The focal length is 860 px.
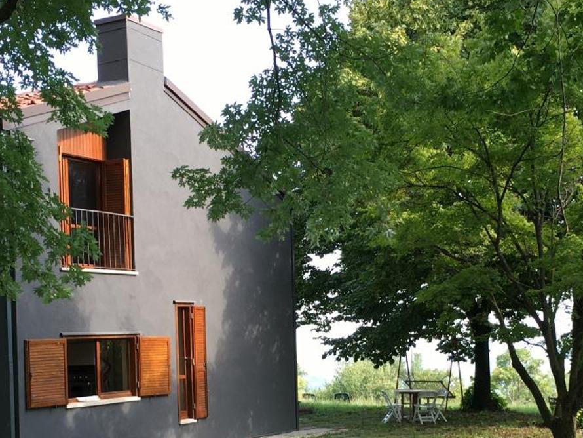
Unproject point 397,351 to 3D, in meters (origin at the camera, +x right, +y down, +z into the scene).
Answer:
(2.74, 3.43, 21.91)

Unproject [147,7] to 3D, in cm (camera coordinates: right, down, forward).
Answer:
(-153, -223, 962)

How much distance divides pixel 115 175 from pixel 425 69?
6.63m

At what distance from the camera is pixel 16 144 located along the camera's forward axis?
34.9 feet

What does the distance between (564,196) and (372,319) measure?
11.3 meters

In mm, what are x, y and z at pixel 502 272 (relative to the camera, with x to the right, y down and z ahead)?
(3313, 840, 13359)

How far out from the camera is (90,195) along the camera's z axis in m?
14.9

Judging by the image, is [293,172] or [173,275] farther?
[173,275]

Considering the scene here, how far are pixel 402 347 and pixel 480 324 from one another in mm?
2133

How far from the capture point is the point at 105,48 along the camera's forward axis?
15.5 m

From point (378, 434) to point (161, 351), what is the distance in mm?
5193

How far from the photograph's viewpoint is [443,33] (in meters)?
15.4

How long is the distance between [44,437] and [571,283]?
7.82m

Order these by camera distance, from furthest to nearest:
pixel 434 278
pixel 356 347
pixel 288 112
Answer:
1. pixel 356 347
2. pixel 434 278
3. pixel 288 112

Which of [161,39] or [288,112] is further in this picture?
[161,39]

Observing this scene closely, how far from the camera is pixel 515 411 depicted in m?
22.9

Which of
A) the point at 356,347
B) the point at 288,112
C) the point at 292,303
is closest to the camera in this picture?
the point at 288,112

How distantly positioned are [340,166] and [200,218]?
7.19 metres

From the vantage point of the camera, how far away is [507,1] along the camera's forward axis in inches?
226

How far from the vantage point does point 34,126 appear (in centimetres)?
1311

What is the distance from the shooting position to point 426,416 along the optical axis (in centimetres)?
2054

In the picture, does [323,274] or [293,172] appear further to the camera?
[323,274]

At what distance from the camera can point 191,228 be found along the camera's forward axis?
16.3m
